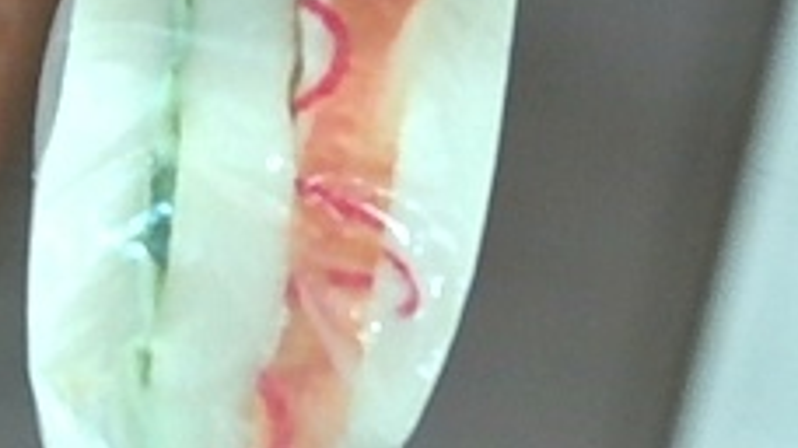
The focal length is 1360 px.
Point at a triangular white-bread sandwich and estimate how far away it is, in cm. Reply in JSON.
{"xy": [264, 180], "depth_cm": 12.9}
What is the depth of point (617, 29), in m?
0.310
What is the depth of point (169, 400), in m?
0.125
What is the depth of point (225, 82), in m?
0.132
